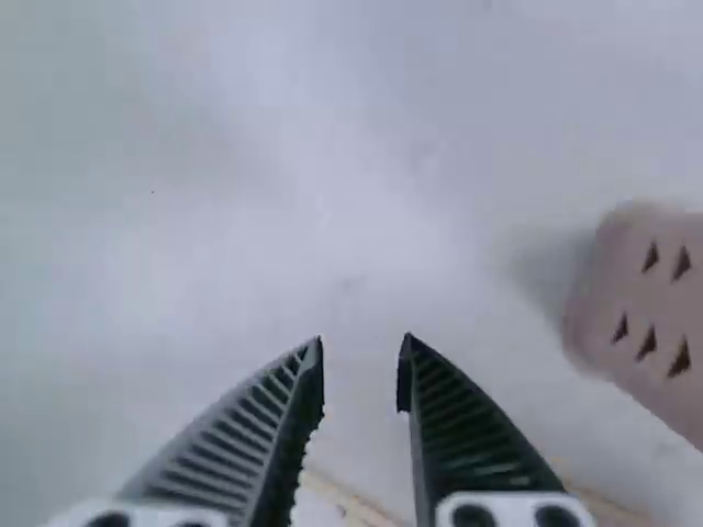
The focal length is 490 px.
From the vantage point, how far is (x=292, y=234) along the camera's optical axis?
0.647 ft

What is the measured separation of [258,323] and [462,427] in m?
0.123

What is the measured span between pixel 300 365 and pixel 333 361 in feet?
0.298

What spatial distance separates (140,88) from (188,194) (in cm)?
4.3

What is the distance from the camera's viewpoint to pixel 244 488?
3.26 inches

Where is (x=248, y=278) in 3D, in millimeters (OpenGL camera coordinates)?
(-41, -5, -199)

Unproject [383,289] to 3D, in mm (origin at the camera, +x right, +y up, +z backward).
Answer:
(13, -10, -202)

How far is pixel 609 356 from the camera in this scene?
18.7cm

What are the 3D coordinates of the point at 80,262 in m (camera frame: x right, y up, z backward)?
(-0.107, 0.001, -0.196)

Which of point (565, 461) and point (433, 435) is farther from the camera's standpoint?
point (565, 461)

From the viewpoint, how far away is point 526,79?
0.192m

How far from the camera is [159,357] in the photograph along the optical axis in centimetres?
20.3

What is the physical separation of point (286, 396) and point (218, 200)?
110 mm

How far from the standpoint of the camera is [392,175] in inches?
7.67

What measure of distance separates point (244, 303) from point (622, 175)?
0.524 feet

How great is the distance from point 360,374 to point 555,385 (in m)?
0.082

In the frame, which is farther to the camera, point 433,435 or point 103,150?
point 103,150

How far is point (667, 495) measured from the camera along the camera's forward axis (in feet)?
0.720

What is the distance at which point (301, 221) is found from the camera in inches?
7.73

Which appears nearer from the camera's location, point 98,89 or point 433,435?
point 433,435

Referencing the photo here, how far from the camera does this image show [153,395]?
206 millimetres
